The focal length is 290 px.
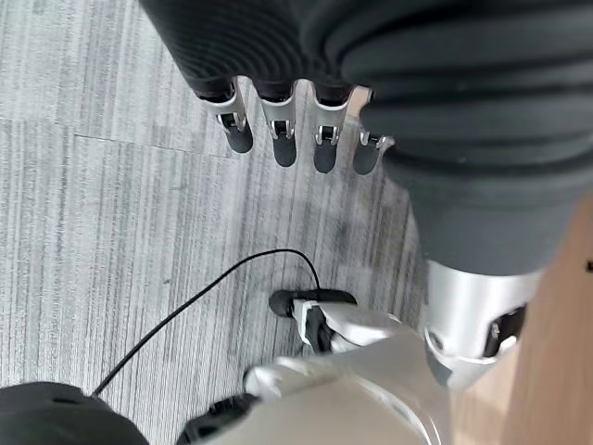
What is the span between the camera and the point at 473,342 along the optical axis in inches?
2.62

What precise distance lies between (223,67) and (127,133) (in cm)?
59.1

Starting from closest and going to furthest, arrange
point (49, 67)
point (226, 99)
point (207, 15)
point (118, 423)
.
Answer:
point (207, 15)
point (118, 423)
point (226, 99)
point (49, 67)

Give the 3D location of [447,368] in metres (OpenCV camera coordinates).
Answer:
(0.038, 0.034, 0.076)

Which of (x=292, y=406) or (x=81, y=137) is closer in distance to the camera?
(x=292, y=406)

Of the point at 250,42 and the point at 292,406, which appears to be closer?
the point at 250,42

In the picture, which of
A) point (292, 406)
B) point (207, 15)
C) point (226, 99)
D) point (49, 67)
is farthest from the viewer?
point (49, 67)

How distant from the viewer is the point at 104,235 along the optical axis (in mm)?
570

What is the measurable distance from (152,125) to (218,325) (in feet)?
1.390

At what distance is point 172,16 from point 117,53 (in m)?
0.656

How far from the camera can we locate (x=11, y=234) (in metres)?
0.555

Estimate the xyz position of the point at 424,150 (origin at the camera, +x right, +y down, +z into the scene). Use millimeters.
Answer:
(24, -17, 55)

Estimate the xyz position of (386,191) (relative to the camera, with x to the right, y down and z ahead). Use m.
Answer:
(0.182, -0.106, 0.611)

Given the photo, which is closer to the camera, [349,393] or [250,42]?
[250,42]

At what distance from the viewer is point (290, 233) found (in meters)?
0.602

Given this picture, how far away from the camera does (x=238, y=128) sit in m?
0.162

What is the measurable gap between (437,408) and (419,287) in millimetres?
468

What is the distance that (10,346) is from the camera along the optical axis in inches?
22.55

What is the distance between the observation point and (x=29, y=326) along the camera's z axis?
57.3cm

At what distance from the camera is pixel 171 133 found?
1.853 feet

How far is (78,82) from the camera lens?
542mm

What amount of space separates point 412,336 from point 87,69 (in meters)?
0.716

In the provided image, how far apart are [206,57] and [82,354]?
0.717m
